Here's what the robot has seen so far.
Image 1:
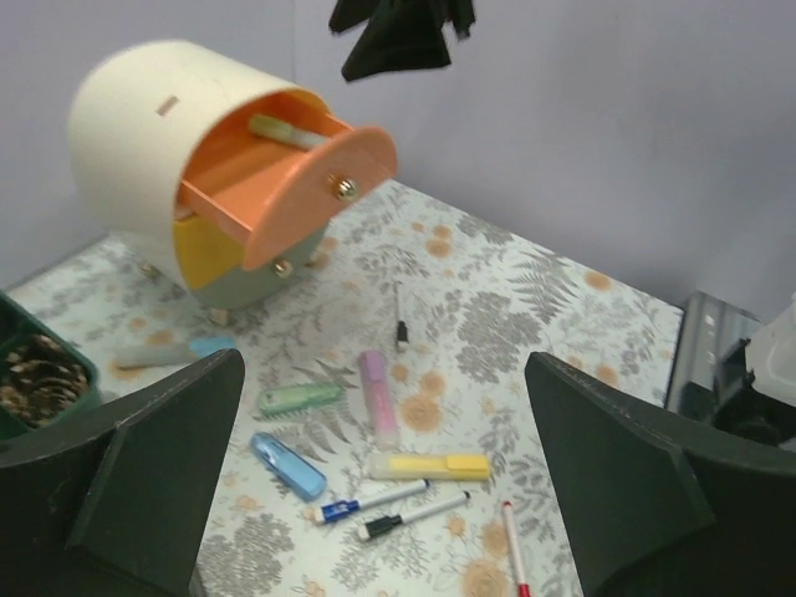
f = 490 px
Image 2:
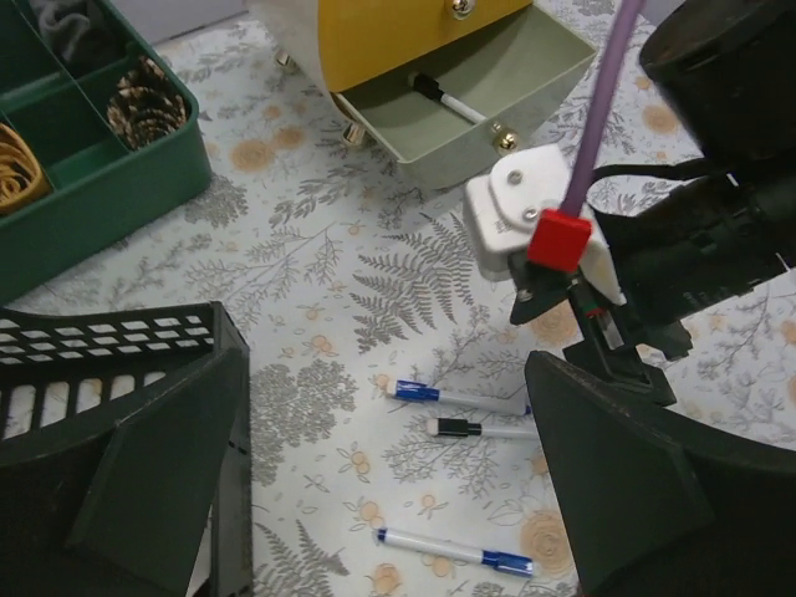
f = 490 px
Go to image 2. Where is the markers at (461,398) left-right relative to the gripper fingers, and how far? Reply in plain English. For the markers at (461,398): 56 millimetres right.
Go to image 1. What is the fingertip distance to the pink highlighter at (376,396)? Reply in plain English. Distance is 374 millimetres.
